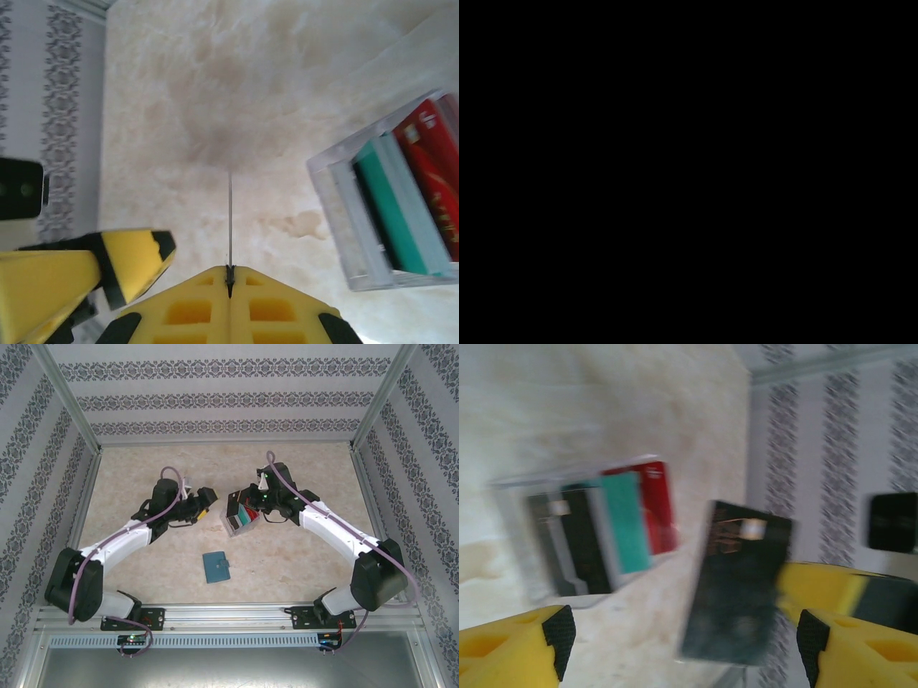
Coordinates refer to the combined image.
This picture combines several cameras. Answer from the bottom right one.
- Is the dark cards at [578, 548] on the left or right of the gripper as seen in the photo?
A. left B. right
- A
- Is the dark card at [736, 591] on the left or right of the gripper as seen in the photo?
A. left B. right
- B
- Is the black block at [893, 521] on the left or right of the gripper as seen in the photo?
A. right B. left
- A
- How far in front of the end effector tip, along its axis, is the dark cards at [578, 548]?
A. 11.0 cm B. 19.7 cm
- A
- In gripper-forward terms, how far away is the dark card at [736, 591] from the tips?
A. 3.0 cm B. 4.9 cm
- B
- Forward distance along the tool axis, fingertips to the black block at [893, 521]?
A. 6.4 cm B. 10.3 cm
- B
